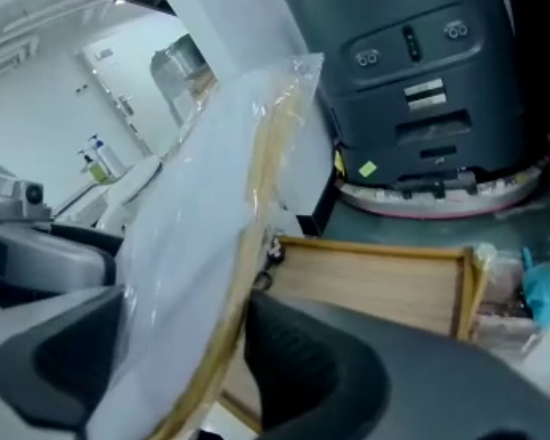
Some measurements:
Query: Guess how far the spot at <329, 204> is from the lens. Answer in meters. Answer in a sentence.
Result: The range from the camera to the spot at <329, 204> is 1.031 meters.
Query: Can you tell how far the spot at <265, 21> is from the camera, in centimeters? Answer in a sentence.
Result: Relative to the camera, the spot at <265, 21> sits at a depth of 69.6 centimeters.
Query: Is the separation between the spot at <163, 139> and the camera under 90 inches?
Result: nope
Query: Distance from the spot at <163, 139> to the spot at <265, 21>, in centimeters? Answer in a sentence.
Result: A straight line from the spot at <265, 21> to the spot at <163, 139> would be 292.6 centimeters long.
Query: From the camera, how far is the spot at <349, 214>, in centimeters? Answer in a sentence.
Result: The spot at <349, 214> sits 97.9 centimeters from the camera.
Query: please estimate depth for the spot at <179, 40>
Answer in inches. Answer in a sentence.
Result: The depth of the spot at <179, 40> is 57.0 inches.
